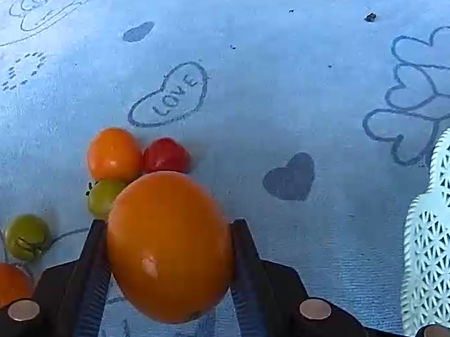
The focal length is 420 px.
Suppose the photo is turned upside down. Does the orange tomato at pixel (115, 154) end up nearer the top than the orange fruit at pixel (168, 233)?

No

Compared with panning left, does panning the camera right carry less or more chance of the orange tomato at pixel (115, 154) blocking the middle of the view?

Less

